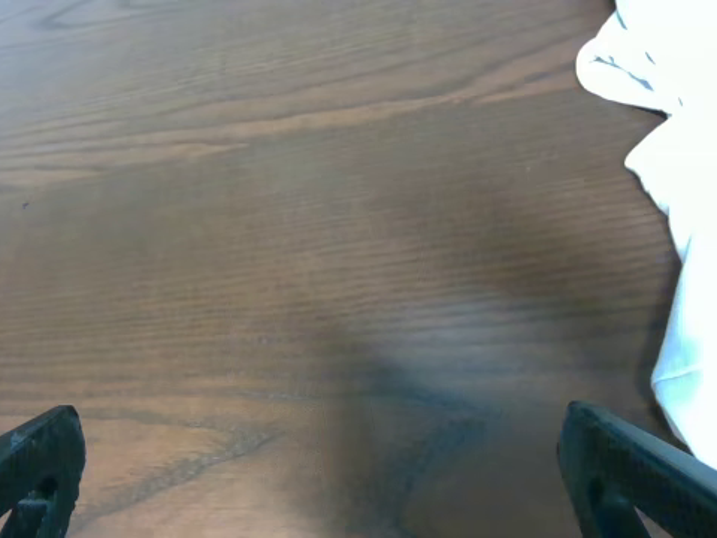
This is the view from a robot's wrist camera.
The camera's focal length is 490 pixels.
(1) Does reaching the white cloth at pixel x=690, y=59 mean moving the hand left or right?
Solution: With respect to the fingers, the white cloth at pixel x=690, y=59 is located on the right.
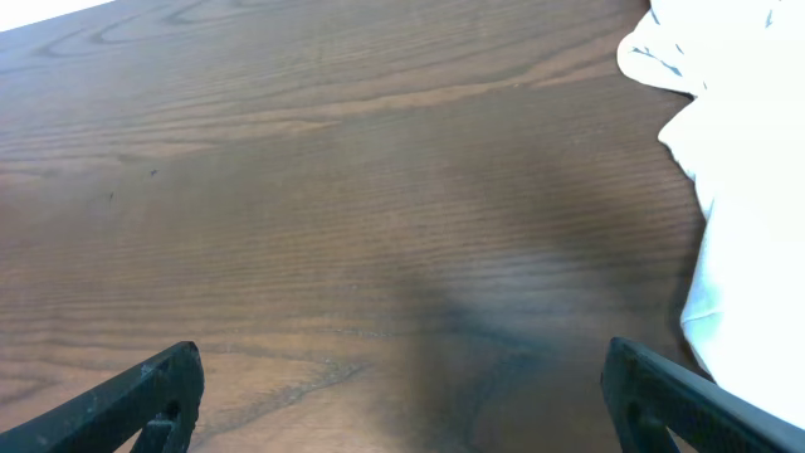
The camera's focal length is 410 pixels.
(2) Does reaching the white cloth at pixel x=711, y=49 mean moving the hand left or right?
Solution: With respect to the fingers, the white cloth at pixel x=711, y=49 is located on the right.
